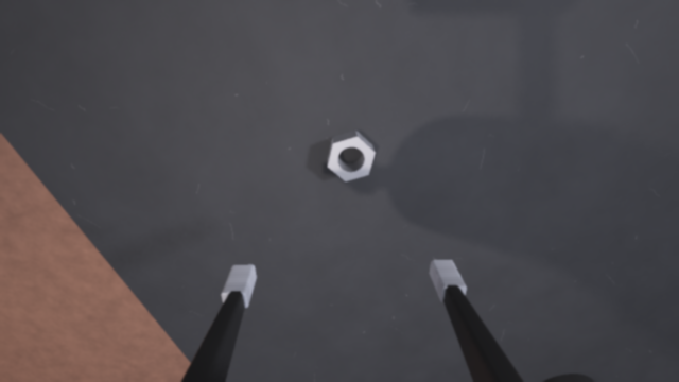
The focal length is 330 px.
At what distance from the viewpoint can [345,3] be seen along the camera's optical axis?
215 millimetres

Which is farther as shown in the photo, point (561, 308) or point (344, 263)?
point (561, 308)

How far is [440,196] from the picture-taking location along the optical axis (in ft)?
0.932

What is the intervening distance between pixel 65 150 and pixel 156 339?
1.539m

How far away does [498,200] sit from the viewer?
28.7cm

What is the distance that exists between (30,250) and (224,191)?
1.457 m

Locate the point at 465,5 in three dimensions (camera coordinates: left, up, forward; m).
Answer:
(-0.083, 0.122, 0.217)

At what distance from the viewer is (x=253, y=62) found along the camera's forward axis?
0.751 ft

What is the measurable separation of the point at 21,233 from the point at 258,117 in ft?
4.836

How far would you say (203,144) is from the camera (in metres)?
0.255

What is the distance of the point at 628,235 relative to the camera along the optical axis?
1.017ft

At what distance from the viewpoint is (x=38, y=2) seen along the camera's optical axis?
0.209m

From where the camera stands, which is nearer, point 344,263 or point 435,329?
point 344,263

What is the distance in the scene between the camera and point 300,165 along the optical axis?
266 mm

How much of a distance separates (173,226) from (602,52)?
361mm

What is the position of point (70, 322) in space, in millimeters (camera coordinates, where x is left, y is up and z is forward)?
(1157, -564, 1415)

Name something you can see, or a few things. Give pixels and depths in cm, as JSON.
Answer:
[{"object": "nut", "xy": [350, 168], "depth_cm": 25.9}]

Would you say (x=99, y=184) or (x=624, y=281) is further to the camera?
(x=624, y=281)
